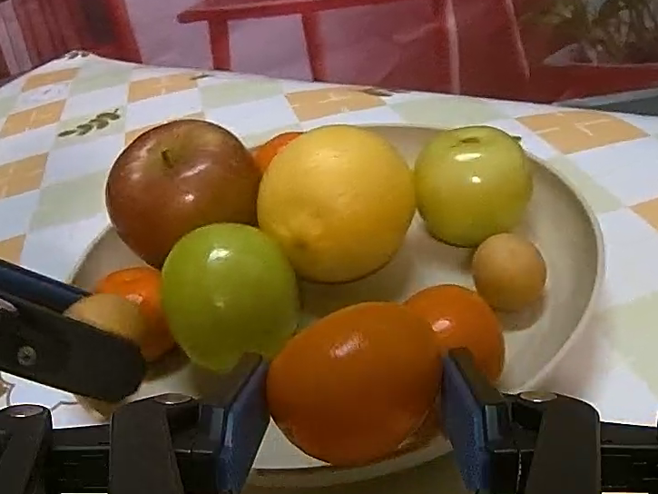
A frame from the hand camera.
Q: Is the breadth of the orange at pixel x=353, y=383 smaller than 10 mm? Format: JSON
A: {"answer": false}
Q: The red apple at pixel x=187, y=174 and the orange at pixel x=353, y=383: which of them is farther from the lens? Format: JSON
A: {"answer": "red apple"}
